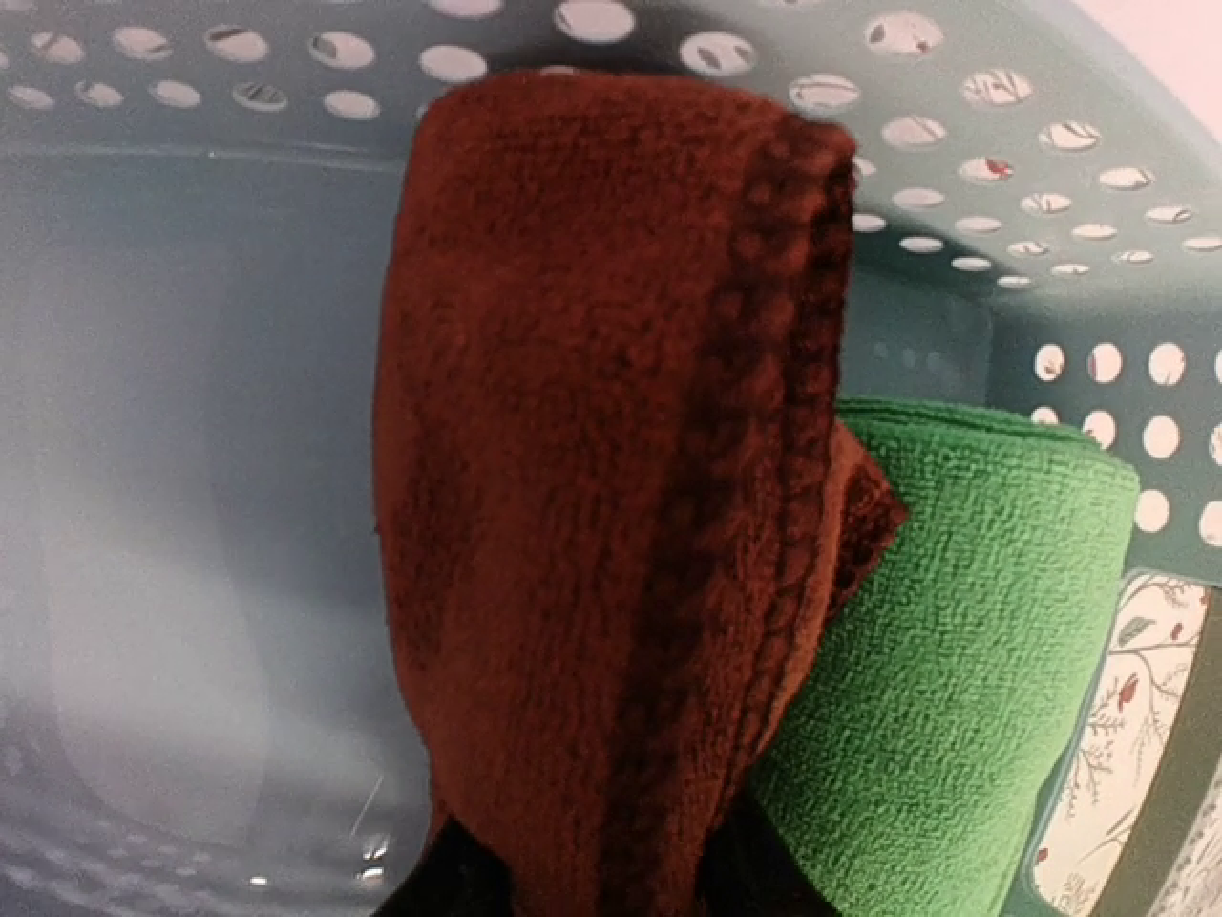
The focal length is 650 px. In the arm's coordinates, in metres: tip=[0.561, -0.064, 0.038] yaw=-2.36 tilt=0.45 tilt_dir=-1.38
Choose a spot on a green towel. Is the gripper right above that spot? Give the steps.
Green towel: at (927, 726)
Going straight down, the gripper lands at: (566, 695)
Gap right in the picture ≈ 0.040 m
Gap up in the picture ≈ 0.014 m (measured parallel to the ground, though from here the point appears below the landing spot)
Picture right, in the arm's axes = (cos(yaw), sin(yaw)) = (cos(-2.36), sin(-2.36)) = (-0.710, -0.704)
Picture up, in the arm's axes = (-sin(yaw), cos(yaw)) = (0.704, -0.710)
Move = gap right × picture right + gap up × picture up = 0.040 × (-0.710, -0.704) + 0.014 × (0.704, -0.710) = (-0.019, -0.038) m
Goal = tip + move = (0.561, -0.064) + (-0.019, -0.038) = (0.542, -0.102) m
Length of the move = √((-0.019)² + (-0.038)²) = 0.042 m
Lined up (within 0.02 m)? 0.042 ≥ 0.02, so no
